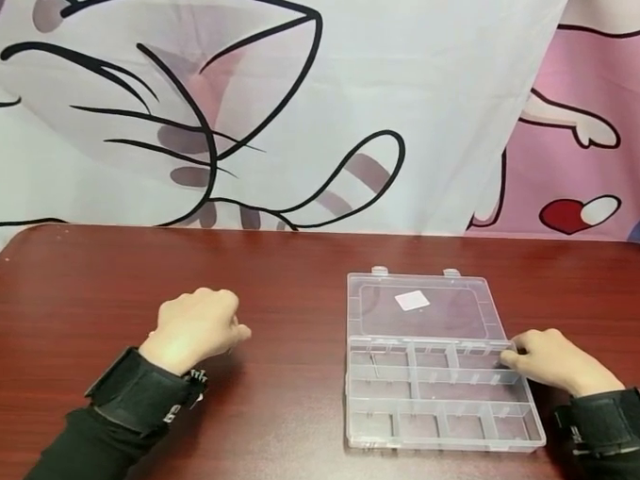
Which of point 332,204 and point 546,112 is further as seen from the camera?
point 332,204

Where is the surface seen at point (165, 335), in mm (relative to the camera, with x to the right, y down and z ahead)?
(-133, 91, 389)

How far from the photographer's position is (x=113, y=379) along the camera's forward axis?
34.5 cm

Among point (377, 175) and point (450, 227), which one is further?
point (450, 227)

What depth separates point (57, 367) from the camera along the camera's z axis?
0.509 metres

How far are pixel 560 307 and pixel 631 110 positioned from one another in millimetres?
293

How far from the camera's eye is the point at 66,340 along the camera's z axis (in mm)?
543

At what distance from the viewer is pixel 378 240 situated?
2.376 feet

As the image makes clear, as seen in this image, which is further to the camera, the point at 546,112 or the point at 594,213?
the point at 594,213

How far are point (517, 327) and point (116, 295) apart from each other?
0.538 metres

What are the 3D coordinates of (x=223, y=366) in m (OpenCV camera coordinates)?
(-0.111, 0.162, 0.519)

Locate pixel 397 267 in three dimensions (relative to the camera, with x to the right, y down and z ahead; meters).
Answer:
(0.119, 0.047, 0.688)

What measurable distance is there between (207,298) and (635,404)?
1.311 feet

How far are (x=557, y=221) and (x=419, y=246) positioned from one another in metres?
0.215

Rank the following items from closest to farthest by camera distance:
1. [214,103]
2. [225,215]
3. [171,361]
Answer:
[171,361], [214,103], [225,215]

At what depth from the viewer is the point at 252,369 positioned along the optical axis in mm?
517

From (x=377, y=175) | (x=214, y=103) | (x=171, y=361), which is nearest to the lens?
(x=171, y=361)

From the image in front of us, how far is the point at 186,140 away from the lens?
606 mm

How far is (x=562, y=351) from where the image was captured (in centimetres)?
44.1

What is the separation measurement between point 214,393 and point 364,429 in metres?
0.169

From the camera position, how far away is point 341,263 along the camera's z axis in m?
0.682

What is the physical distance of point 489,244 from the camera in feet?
2.398

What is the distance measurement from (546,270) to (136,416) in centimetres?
61.6
